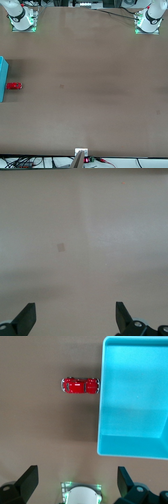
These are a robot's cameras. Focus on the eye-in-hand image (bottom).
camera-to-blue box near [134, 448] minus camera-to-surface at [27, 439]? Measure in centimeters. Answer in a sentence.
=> My estimate is -10.9cm.
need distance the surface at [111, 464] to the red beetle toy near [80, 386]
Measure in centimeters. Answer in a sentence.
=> That's roughly 35.9cm.
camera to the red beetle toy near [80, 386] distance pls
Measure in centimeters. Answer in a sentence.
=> It's roughly 39.3cm from the lens.
